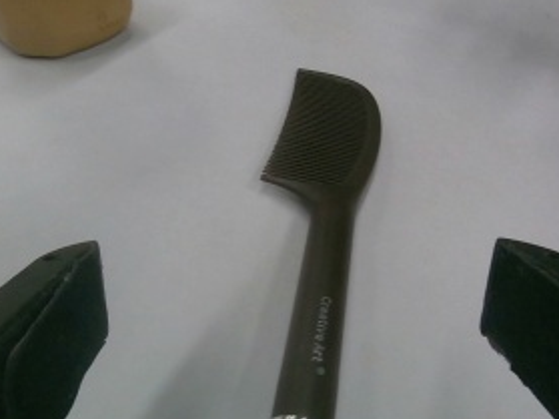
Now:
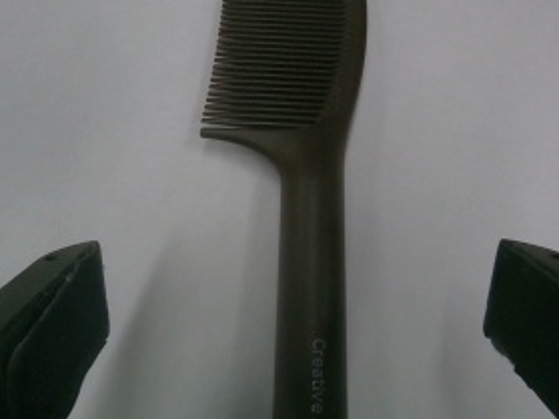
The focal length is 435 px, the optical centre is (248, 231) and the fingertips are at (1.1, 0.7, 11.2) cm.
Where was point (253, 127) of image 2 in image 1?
[296, 179]
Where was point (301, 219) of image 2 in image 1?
[322, 237]
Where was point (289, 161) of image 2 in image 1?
[318, 203]
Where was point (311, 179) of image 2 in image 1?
[331, 214]
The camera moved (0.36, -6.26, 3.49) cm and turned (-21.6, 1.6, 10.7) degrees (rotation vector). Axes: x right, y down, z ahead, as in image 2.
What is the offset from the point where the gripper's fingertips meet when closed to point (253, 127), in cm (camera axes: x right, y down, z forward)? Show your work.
Same point in image 1: (296, 179)
Lens distortion: small
Corrected for the turn = (296, 179) rotated by (21.6, -1.6, -10.7) degrees = (261, -11)
Parallax in y = -11 - 127 = -138 px
Pixels from centre = -11 - 231 = -242 px
Depth = (focal length × move down - pixels from centre × move ahead) / parallax = (435 × (-6.26) - (-242) × 3.49) / (-138) = (-2723.1 - (-844.58)) / (-138) = -1878.52 / (-138) = 13.6 cm
Right of the camera = (x - centre x) × depth / focal length = (253 - 248) × 13.6 / 435 = 0.2 cm
Down from the camera = (y - centre y) × depth / focal length = (127 - 231) × 13.6 / 435 = -3.3 cm
From the fingertips = (right, down, depth) - fingertips = (0.2, -3.3, 13.6) - (1.1, 0.7, 11.2) = (-0.9, -4.0, 2.4) cm
Would closing now pinch that exact spot? no
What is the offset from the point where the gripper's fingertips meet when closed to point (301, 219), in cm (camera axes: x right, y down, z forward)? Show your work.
Same point in image 1: (322, 237)
Lens distortion: small
Corrected for the turn = (322, 237) rotated by (21.6, -1.6, -10.7) degrees = (298, 53)
Parallax in y = 53 - 219 = -166 px
Pixels from centre = 53 - 231 = -178 px
Depth = (focal length × move down - pixels from centre × move ahead) / parallax = (435 × (-6.26) - (-178) × 3.49) / (-166) = (-2723.1 - (-621.22)) / (-166) = -2101.88 / (-166) = 12.7 cm
Right of the camera = (x - centre x) × depth / focal length = (301 - 248) × 12.7 / 435 = 1.5 cm
Down from the camera = (y - centre y) × depth / focal length = (219 - 231) × 12.7 / 435 = -0.4 cm
From the fingertips = (right, down, depth) - fingertips = (1.5, -0.4, 12.7) - (1.1, 0.7, 11.2) = (0.4, -1.1, 1.5) cm
Would closing now pinch that exact spot? no
